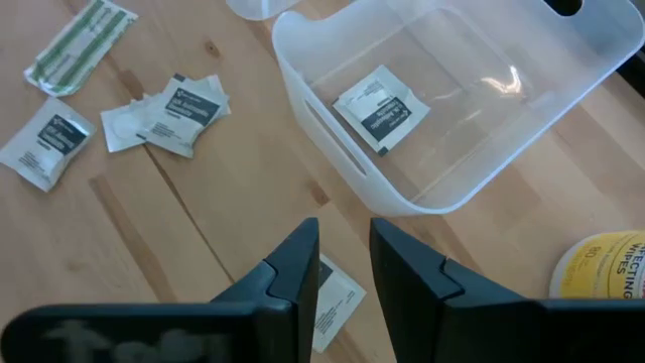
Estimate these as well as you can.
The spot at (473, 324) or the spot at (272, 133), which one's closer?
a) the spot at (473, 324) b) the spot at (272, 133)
a
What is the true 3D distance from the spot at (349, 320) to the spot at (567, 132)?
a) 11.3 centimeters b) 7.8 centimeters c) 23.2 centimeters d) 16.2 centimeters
c
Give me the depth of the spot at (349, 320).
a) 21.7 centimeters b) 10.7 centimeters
a
